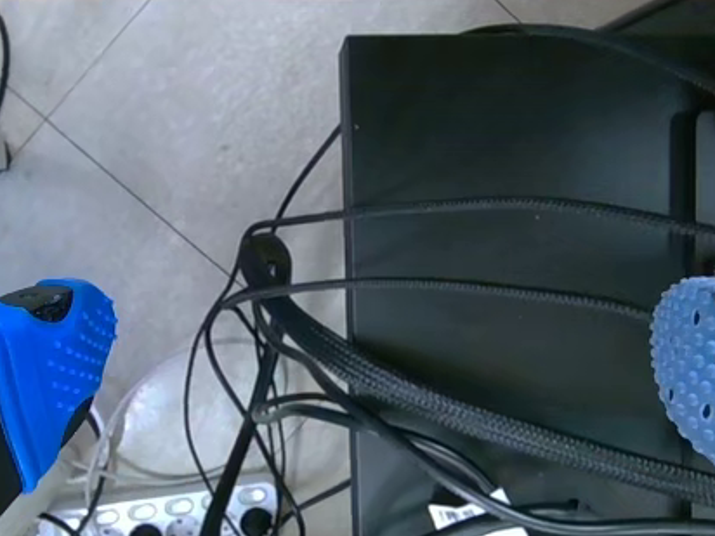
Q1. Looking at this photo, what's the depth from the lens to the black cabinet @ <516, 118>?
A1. 31.0 cm

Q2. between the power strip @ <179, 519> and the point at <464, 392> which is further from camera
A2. the power strip @ <179, 519>

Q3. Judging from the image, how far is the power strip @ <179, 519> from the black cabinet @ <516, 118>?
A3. 64.1 cm

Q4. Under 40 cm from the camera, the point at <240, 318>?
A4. no

